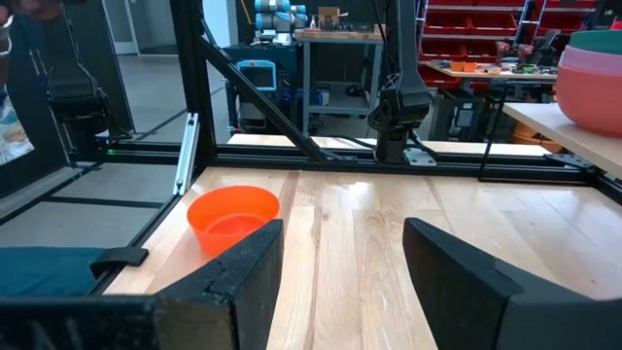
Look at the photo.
To end up at the orange bowl @ (x=234, y=209), should the green bowl @ (x=601, y=42) be nudged left or right?
Answer:
left
in the image, relative to the pink bowl @ (x=588, y=90), is the orange bowl @ (x=234, y=209) left or right?
Answer:
left
In screen terms, is the orange bowl @ (x=234, y=209) up or down from the pink bowl @ (x=588, y=90)?
Answer:
down
